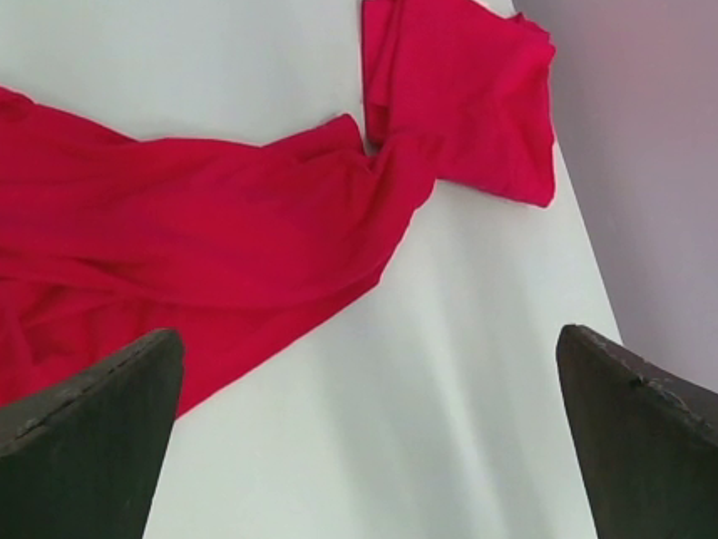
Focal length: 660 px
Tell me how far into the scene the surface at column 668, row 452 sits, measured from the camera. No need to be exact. 9 cm
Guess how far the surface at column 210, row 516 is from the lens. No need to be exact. 48 cm
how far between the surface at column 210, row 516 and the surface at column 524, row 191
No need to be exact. 43 cm
